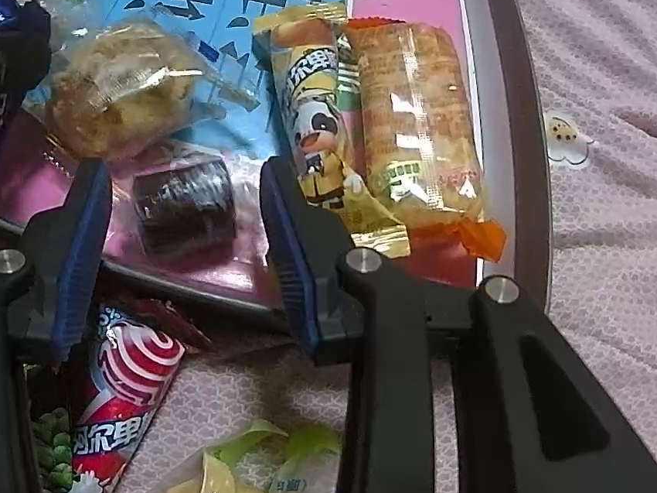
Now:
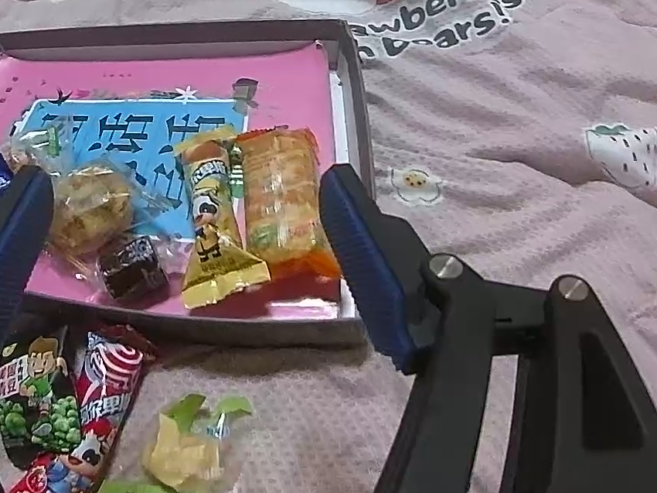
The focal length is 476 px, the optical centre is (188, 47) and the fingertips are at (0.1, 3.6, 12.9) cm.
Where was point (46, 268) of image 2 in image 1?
[42, 178]
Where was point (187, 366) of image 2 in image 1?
[247, 368]
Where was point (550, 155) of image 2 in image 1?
out of view
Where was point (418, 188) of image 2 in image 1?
[565, 144]
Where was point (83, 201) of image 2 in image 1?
[123, 79]
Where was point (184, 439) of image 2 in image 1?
out of view
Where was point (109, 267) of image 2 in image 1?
[152, 203]
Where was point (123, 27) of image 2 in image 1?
out of view
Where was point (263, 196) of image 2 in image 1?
[397, 116]
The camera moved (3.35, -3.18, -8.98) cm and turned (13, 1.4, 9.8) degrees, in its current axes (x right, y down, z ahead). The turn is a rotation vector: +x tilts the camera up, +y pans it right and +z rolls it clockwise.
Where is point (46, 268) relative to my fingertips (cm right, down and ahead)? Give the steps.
In image 1: (42, 178)
Lens distortion: too large to triangulate
Depth by eye: about 23.5 cm
Right of the camera: about -7.9 cm
Down from the camera: about 12.3 cm
From the fingertips = (right, down, depth) - fingertips = (-7.9, 12.3, 23.5) - (0.1, 3.6, 12.9) = (-8.0, 8.7, 10.6) cm
If I closed now, would that point be between the fingertips? no
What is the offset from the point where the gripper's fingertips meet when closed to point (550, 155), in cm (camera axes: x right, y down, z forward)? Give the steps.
In image 1: out of view, so can't triangulate
Depth by eye: about 21.1 cm
Right of the camera: about 20.9 cm
Down from the camera: about 6.2 cm
From the fingertips = (right, down, depth) - fingertips = (20.9, 6.2, 21.1) - (0.1, 3.6, 12.9) = (20.8, 2.6, 8.2) cm
If I closed now, would that point be between the fingertips? no
